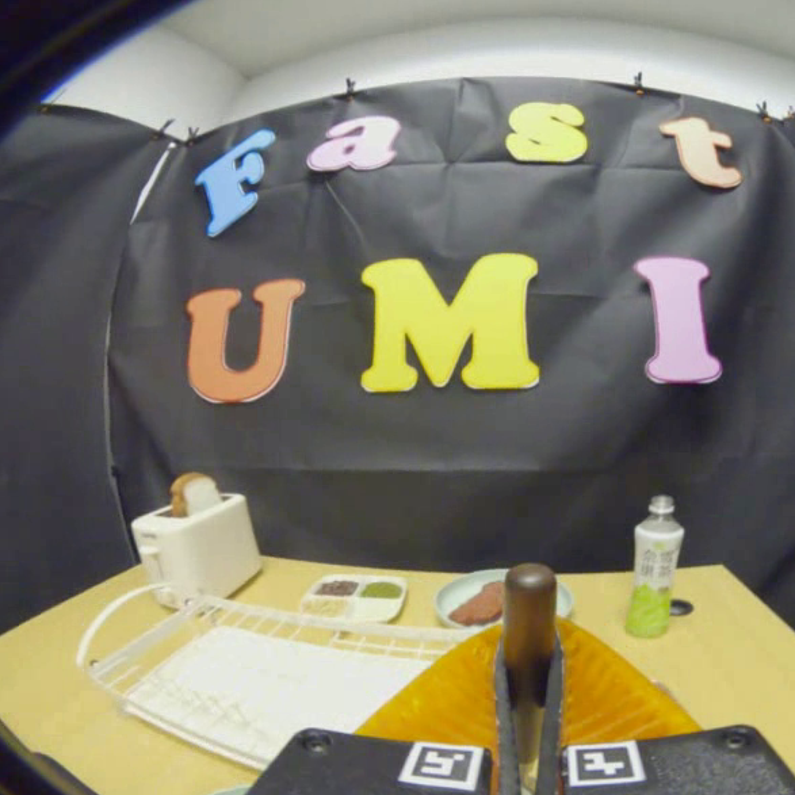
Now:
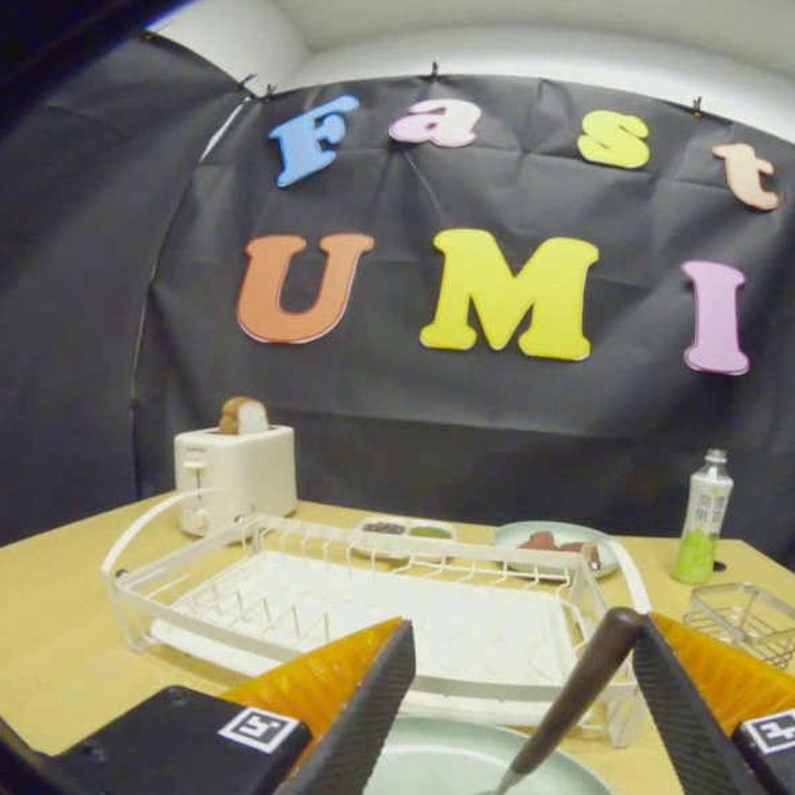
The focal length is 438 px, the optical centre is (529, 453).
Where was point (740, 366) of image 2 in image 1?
[710, 372]
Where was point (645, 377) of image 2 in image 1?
[603, 397]
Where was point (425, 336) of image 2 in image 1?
[367, 380]
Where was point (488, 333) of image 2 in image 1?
[428, 370]
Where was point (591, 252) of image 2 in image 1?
[529, 266]
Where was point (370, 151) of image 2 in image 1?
[292, 186]
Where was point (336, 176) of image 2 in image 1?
[262, 219]
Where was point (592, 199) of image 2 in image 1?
[528, 204]
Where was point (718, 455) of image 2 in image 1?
[663, 504]
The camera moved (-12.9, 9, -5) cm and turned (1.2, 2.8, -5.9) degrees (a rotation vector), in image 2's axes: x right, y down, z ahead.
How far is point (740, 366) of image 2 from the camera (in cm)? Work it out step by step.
Same point in image 1: (710, 372)
Lens distortion: too large to triangulate
Depth by eye: about 88.2 cm
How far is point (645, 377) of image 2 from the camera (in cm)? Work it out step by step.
Same point in image 1: (603, 397)
Lens distortion: too large to triangulate
Depth by eye: about 87.3 cm
